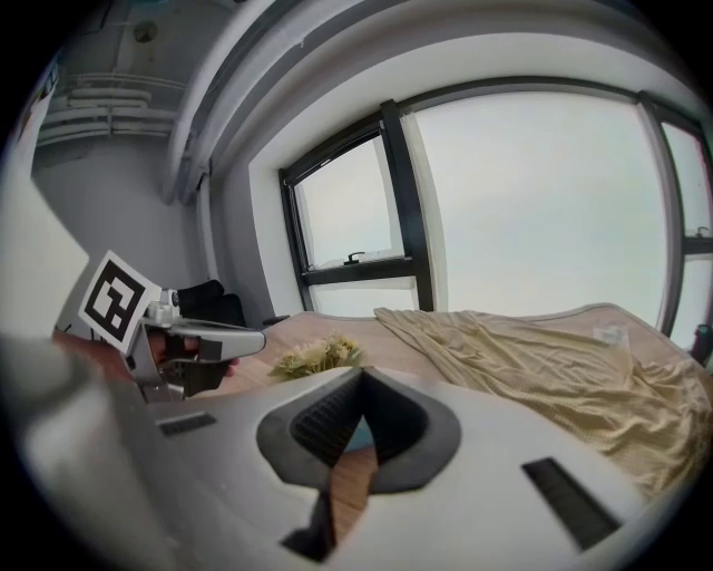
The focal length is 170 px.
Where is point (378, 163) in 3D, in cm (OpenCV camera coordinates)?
(9.9, -68.2, 84.2)

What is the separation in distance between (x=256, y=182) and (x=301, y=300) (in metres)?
0.934

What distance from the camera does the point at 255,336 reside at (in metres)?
0.147

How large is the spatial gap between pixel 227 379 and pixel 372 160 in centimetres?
118.8

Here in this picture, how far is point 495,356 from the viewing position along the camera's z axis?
0.280m

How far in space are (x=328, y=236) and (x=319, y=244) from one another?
0.106 m

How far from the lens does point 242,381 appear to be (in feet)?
1.156

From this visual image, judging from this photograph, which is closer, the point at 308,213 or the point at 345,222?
the point at 345,222

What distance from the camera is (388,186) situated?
0.853m

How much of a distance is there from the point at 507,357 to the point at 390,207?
85.3cm

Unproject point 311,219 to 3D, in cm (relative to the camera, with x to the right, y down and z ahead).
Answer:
(-36.9, -47.4, 118.3)

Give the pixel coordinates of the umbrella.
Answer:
(359, 436)

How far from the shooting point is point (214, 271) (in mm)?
1186

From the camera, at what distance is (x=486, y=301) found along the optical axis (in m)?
0.737

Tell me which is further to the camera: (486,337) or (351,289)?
(351,289)

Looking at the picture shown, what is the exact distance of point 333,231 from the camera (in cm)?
111.2

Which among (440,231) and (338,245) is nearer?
(440,231)

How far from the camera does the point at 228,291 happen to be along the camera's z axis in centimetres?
135.8
